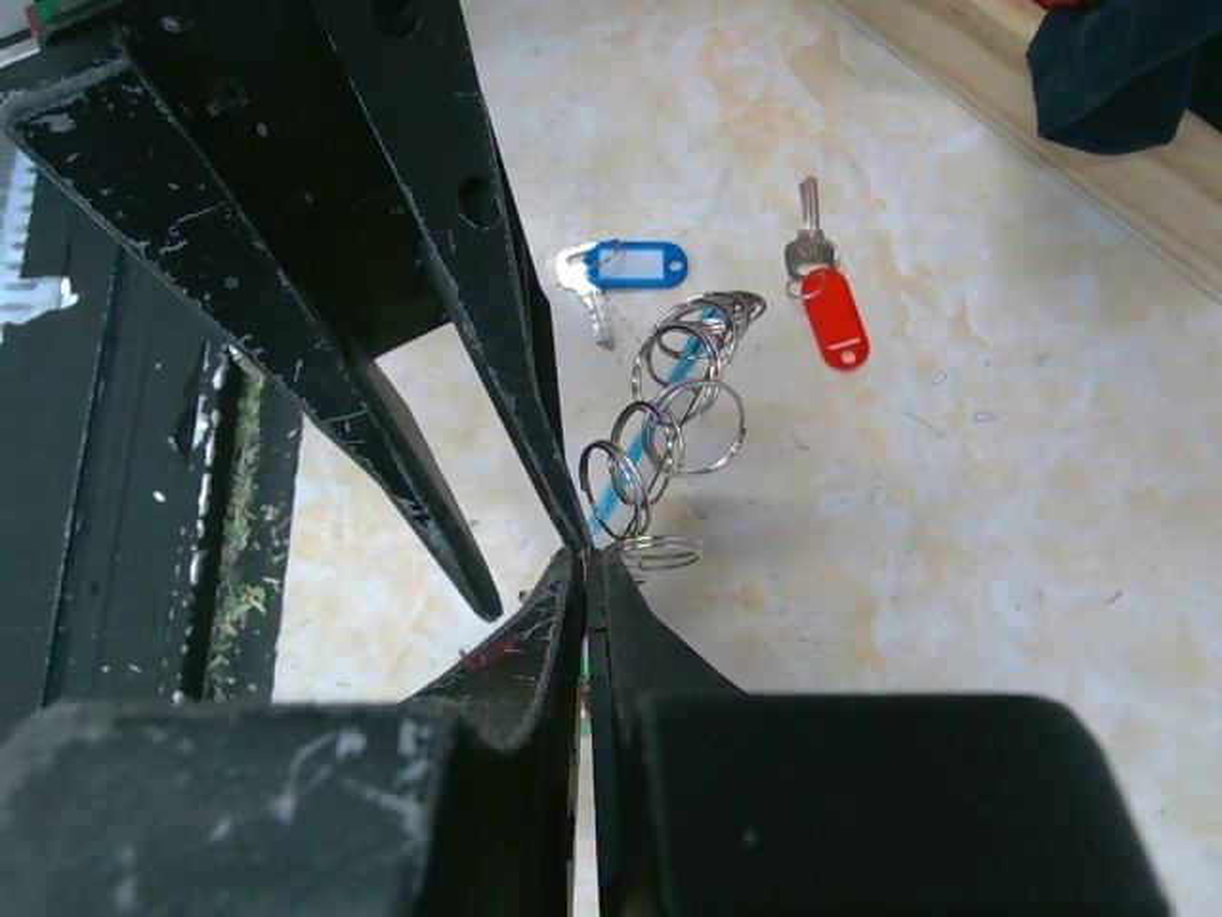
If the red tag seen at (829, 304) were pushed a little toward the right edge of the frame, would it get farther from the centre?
yes
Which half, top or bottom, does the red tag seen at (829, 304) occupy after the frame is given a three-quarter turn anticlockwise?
bottom
